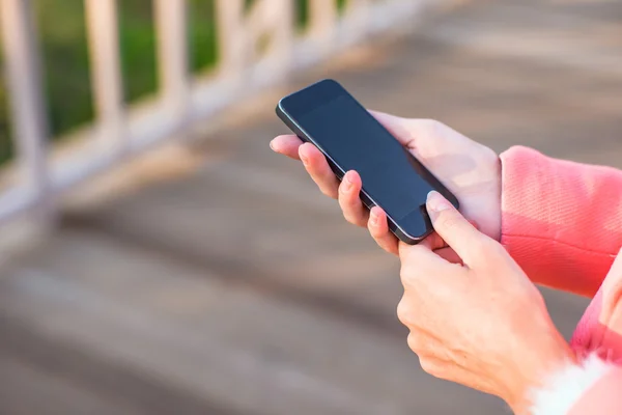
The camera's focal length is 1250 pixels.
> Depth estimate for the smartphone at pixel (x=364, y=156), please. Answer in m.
0.781 m
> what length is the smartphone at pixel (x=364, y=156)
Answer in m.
0.120 m
